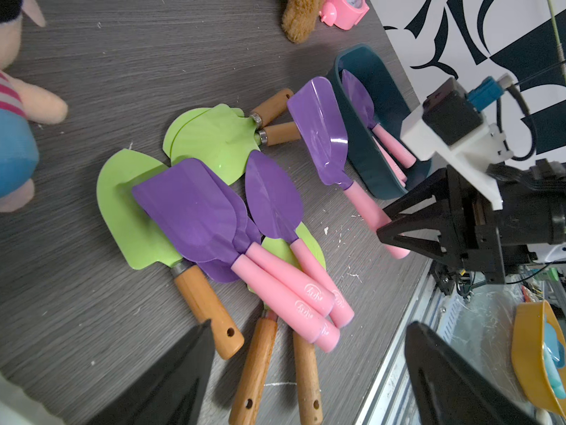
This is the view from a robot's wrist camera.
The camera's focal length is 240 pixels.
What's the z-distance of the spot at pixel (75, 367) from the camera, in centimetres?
18.5 centimetres.
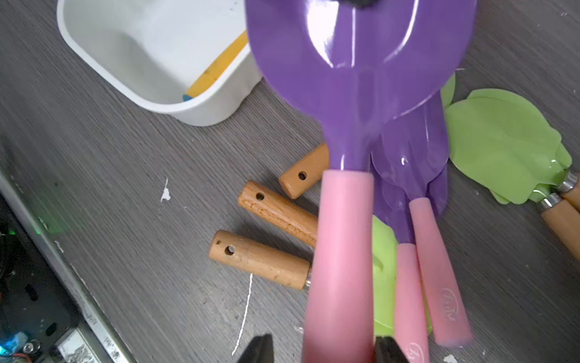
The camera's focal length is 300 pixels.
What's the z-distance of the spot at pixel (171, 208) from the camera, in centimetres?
29.3 centimetres.
